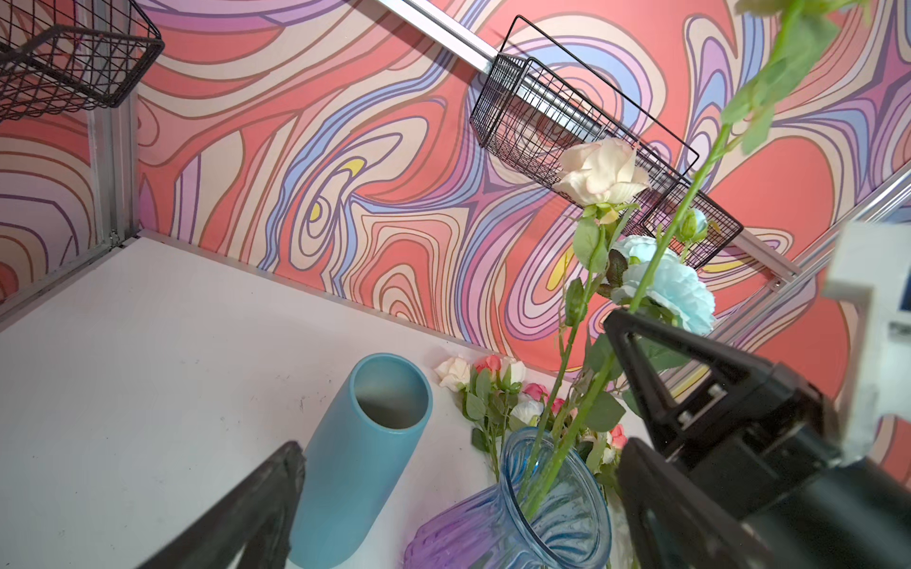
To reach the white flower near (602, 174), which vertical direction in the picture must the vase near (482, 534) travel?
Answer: up
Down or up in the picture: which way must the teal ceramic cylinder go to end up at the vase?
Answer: down
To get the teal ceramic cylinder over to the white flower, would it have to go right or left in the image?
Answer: right
